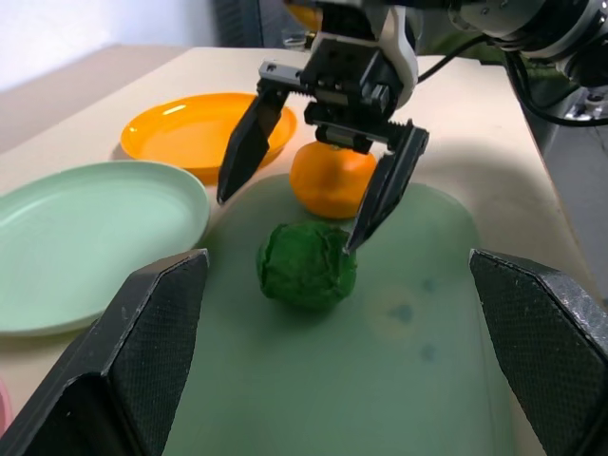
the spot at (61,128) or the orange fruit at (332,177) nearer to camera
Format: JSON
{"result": "orange fruit at (332,177)"}

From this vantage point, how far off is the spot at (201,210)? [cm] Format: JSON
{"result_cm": 30.3}

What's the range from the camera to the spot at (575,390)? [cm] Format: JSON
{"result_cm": 6.2}

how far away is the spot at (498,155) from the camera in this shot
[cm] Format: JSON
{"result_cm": 38.8}

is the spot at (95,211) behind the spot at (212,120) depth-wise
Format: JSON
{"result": false}

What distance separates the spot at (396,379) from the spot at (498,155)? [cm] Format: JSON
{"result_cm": 28.9}

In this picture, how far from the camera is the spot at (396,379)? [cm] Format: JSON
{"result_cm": 20.1}

